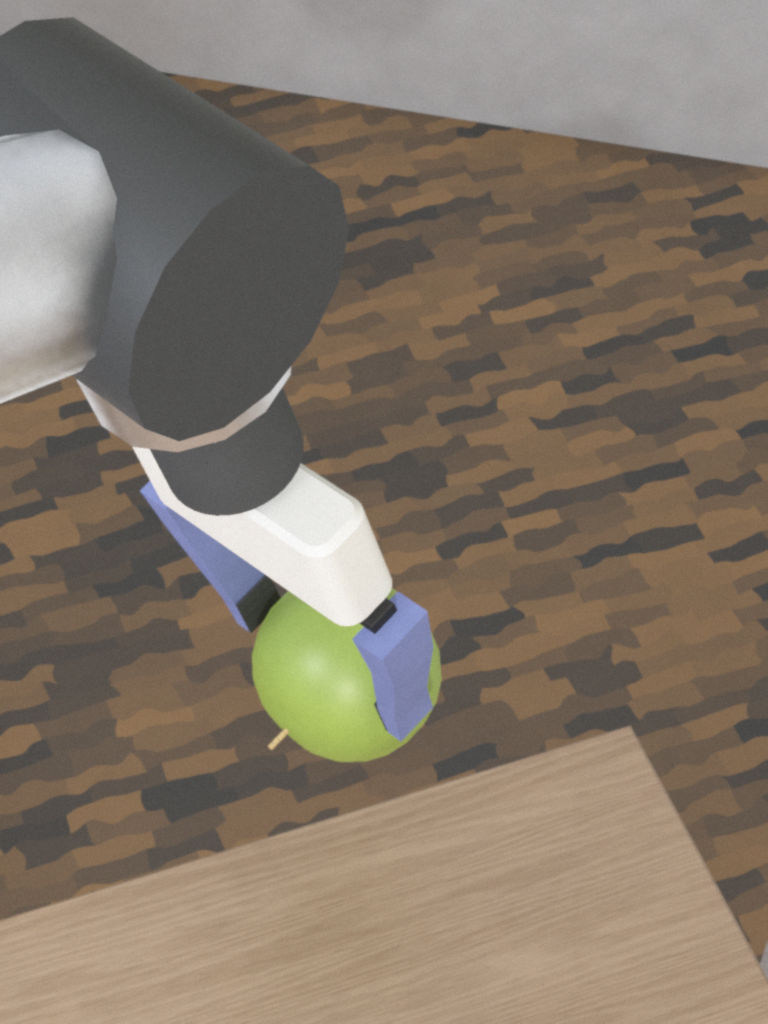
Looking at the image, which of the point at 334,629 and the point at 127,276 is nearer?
the point at 127,276

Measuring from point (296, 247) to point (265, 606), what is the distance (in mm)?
275

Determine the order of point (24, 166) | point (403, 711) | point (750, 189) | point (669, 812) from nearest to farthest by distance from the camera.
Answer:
point (24, 166) → point (403, 711) → point (669, 812) → point (750, 189)

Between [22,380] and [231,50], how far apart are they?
85.66 inches

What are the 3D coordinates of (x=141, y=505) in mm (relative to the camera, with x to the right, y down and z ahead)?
(-257, -7, 2303)

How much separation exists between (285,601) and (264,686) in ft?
0.118

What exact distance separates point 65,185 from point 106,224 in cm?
1.6

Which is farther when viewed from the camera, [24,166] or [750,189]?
[750,189]

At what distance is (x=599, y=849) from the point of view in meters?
0.973

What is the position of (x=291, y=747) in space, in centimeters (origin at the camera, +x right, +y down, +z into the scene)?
(-9.0, 22.9, 210.9)

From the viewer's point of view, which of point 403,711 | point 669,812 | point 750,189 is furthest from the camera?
point 750,189

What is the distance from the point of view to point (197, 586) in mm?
2234

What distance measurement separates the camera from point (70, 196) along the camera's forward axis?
619 millimetres

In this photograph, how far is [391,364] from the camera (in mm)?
2446

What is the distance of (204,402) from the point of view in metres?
0.674

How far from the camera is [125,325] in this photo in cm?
62.6

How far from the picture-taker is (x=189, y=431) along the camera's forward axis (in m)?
0.676

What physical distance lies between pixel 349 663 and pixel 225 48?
1.971 m

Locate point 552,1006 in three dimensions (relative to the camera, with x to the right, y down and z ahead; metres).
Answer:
(0.072, 0.210, 0.923)

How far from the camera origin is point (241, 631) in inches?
86.54

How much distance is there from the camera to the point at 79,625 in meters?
2.198

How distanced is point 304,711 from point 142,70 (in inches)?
11.85
